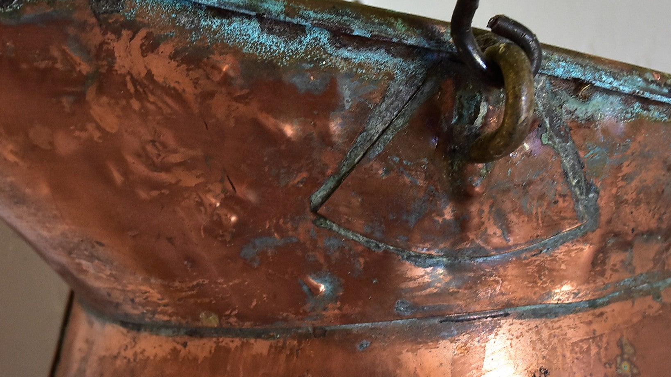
Can you tell how far the wide lip seen at <270, 10> is from the camera?
[A] 4.8 inches [B] 10.3 inches
Answer: [B]
the camera and the brass ring seen at <511, 104> less than 5 inches apart?
[A] Yes [B] No
Answer: [B]
Measure the straight-line distance from the wide lip seen at <270, 10> to the brass ring seen at <511, 104>.
[A] 2.7 inches [B] 0.6 inches [C] 1.0 inches [D] 1.7 inches
Answer: [A]
what is distance of the spot at <270, 66> to the camera
[A] 17.7 inches [B] 10.5 inches
Answer: [B]
